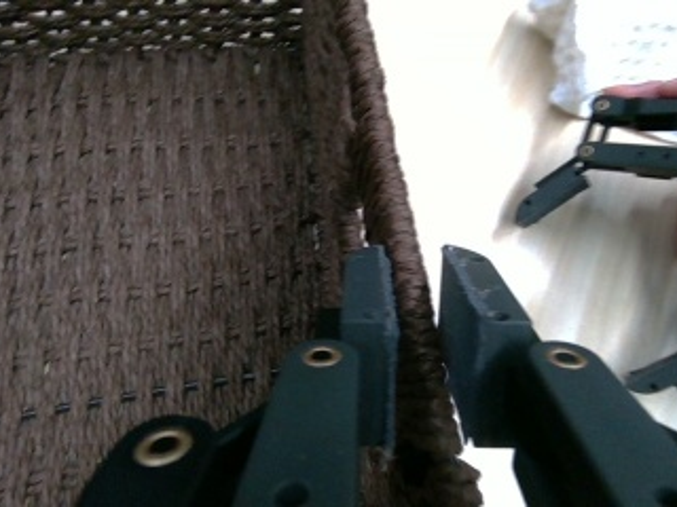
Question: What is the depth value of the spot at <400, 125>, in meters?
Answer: approximately 0.267 meters

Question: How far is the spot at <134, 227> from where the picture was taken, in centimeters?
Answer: approximately 22.7 centimeters

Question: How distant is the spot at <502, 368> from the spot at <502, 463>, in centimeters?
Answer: approximately 14.8 centimeters

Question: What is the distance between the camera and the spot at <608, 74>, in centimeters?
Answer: approximately 25.3 centimeters

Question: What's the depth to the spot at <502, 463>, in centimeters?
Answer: approximately 19.6 centimeters

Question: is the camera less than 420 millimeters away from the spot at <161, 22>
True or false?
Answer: true

